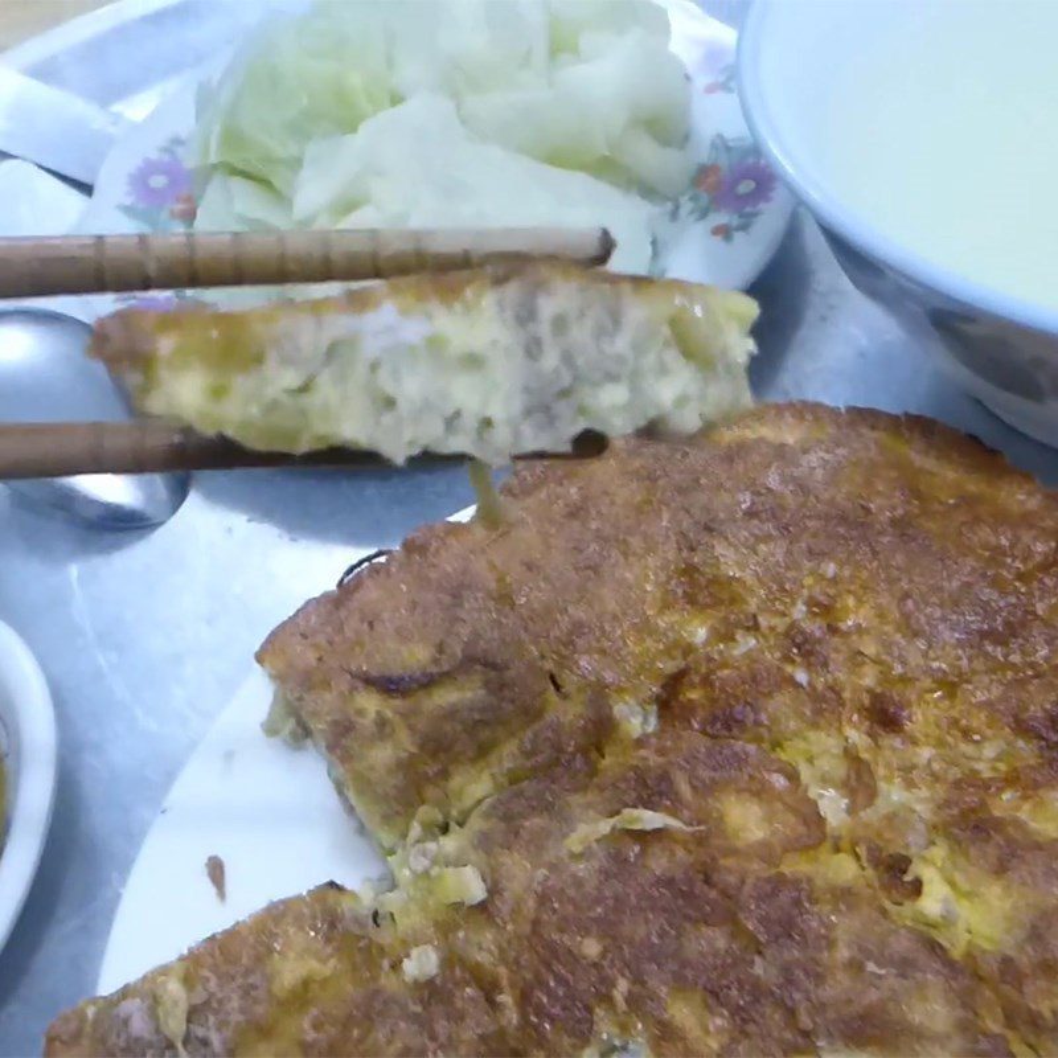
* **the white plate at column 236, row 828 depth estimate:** 300 millimeters
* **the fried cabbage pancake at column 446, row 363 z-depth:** 257 millimeters
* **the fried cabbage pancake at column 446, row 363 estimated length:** 84 millimeters
